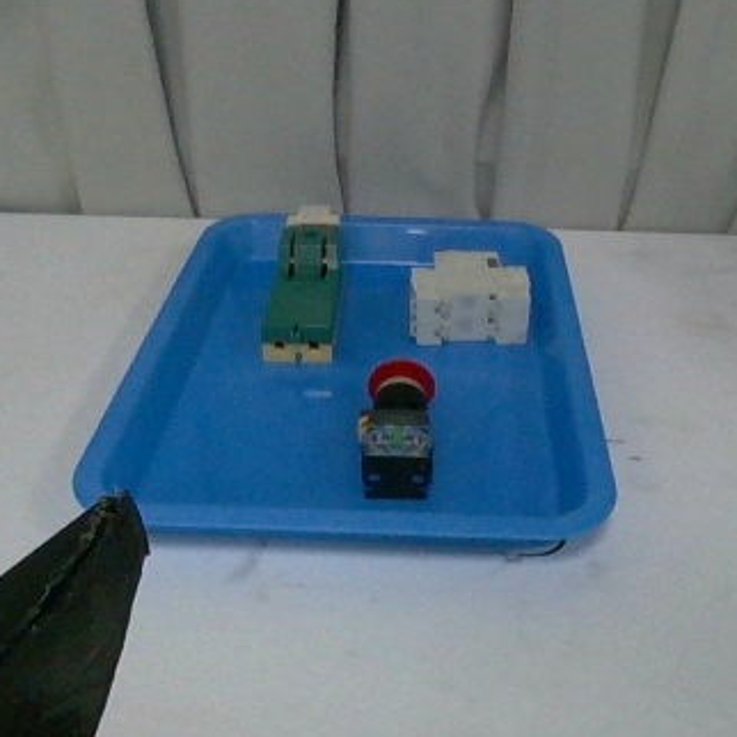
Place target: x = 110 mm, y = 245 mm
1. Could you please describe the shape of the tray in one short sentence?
The tray is roughly square with rounded corners.
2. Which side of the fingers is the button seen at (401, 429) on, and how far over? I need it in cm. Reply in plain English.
It's 1.6 cm left.
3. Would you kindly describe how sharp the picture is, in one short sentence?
The picture is somewhat soft and grainy.
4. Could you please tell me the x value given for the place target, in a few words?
110 mm
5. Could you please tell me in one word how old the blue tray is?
Unknown
